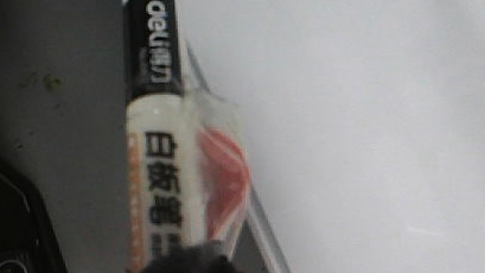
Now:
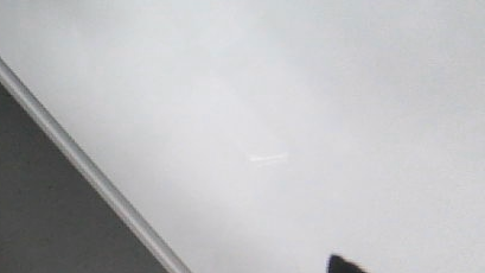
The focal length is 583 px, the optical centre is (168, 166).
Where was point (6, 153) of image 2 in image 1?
hidden
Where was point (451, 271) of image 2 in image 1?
out of view
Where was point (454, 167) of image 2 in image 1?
out of view
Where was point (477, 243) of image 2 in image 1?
out of view
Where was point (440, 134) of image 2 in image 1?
out of view
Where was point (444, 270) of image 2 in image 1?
out of view
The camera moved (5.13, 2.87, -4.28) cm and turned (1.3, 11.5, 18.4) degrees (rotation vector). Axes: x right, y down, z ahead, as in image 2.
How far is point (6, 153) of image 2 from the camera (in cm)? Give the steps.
Match in image 1: hidden, so can't triangulate
Depth ≈ 117.0 cm
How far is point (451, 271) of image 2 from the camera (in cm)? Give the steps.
Match in image 1: out of view, so can't triangulate
Depth ≈ 33.5 cm
